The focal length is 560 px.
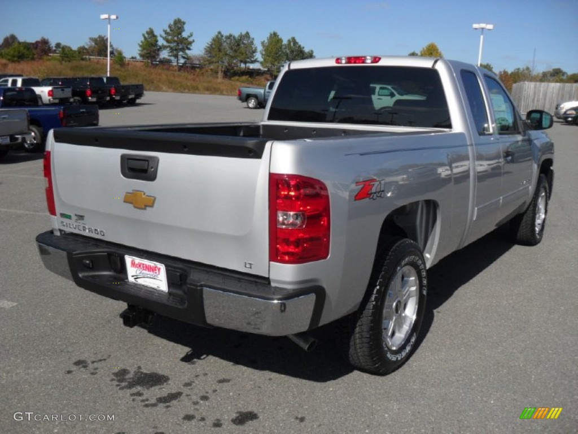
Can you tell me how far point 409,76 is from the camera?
452cm

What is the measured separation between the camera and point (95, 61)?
6309cm

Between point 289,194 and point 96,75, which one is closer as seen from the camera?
point 289,194

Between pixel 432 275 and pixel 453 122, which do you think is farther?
pixel 432 275

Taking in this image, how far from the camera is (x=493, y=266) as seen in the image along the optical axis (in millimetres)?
5840

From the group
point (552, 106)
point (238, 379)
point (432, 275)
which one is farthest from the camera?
point (552, 106)

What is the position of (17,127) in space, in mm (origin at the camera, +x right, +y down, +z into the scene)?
(-5723, -1888, 11883)

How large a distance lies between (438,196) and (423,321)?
3.65ft

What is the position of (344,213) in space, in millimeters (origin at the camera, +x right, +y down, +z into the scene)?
(278, -18, 2816)

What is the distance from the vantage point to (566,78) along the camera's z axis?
3137 inches

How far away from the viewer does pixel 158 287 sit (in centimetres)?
311

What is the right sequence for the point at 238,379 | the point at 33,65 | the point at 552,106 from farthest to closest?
the point at 33,65 > the point at 552,106 > the point at 238,379

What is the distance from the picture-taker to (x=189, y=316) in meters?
2.91

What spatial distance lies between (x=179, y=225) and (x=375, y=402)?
58.5 inches

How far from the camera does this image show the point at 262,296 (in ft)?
8.76

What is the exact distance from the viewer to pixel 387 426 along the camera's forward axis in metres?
2.97

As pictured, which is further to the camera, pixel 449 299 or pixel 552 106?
pixel 552 106

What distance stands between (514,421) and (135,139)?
2.57 m

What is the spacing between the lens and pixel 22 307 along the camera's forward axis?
445 centimetres

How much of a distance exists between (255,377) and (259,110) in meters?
31.3

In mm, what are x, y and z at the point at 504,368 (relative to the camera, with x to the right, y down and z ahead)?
(1390, 976, 3625)

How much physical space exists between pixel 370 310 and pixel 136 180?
1.51 metres

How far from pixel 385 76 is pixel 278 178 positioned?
2.34 m
